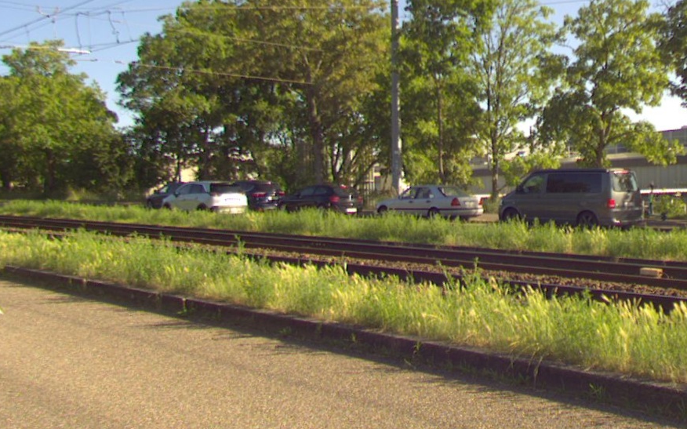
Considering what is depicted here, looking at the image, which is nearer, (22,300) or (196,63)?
(22,300)

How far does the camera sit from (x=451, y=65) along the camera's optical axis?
35.1 meters

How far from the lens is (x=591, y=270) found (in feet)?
42.1

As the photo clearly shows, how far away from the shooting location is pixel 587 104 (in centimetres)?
3145

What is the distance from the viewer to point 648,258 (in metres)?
13.1

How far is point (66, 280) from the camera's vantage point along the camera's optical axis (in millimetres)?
11558

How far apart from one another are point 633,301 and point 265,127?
49447mm

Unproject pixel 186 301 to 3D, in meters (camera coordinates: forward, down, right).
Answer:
(9.15, 0.92, -1.68)

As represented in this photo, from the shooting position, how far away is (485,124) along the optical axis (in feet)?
124

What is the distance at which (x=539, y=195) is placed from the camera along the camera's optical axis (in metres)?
23.8

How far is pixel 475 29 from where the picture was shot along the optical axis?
39844 mm

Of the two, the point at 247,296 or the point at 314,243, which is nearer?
the point at 247,296

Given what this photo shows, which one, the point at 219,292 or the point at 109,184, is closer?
the point at 219,292

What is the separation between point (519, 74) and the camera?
38.6m

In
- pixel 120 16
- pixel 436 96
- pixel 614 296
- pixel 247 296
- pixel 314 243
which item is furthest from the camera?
pixel 436 96

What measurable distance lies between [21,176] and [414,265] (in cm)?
7047

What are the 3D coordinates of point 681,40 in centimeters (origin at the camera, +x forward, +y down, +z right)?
(2258, -519, 1036)

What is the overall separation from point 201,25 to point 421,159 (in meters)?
16.5

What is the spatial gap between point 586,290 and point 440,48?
26119 millimetres

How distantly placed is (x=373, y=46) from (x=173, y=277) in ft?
137

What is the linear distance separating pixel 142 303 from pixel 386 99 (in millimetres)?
34183

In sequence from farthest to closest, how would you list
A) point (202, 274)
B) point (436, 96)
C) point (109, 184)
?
point (109, 184) → point (436, 96) → point (202, 274)

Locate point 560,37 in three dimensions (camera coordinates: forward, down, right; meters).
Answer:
(34.35, -7.85, 9.86)
